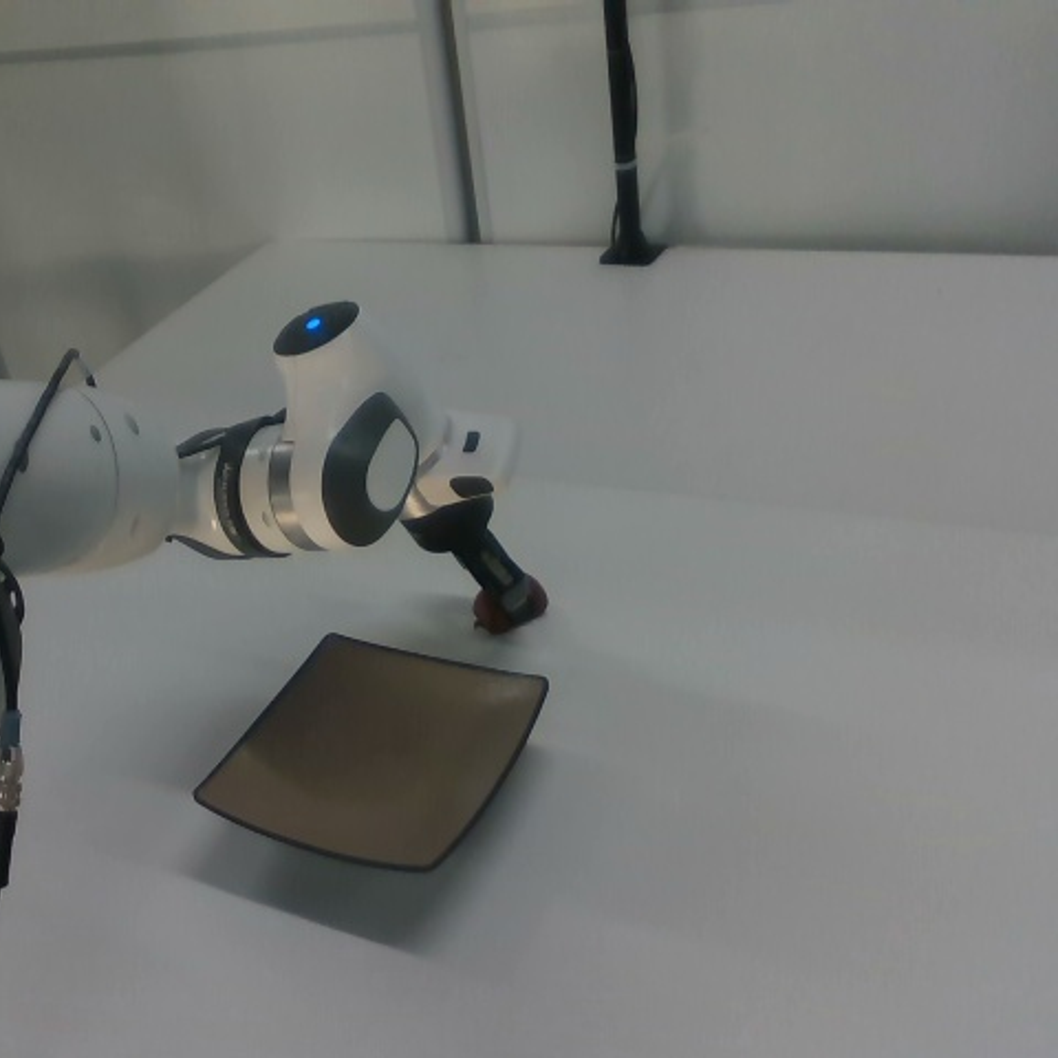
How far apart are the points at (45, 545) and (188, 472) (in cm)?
26.1
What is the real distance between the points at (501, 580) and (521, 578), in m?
0.016
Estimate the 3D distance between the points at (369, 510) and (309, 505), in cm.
4.1
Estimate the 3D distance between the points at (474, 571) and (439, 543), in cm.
5.8
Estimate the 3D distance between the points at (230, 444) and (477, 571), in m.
0.261
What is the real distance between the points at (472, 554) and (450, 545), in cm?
2.2
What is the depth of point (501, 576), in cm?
108.3
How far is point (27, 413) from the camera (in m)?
0.694
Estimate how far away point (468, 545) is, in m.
1.079
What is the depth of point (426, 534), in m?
1.072
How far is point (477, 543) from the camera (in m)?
1.081
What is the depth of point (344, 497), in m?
0.913
